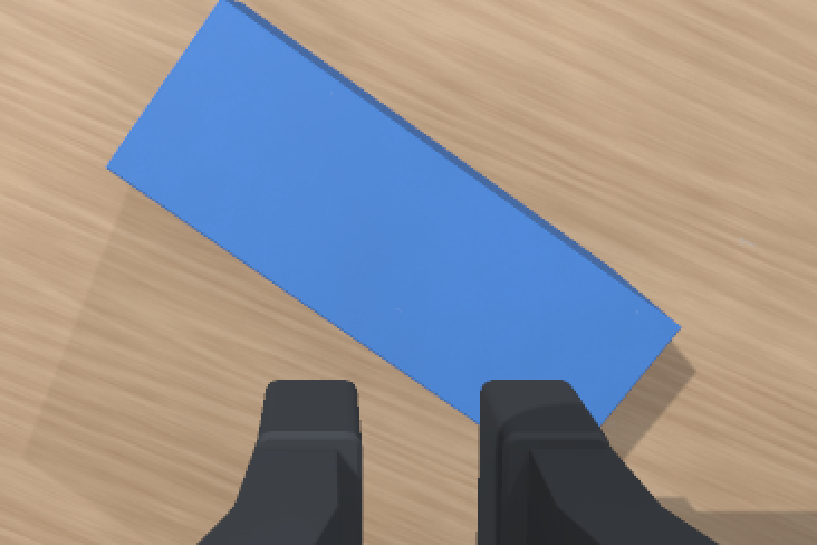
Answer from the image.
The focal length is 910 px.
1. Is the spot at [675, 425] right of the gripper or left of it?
right
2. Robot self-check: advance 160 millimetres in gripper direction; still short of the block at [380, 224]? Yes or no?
no
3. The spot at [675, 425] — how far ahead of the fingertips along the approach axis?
17.2 centimetres
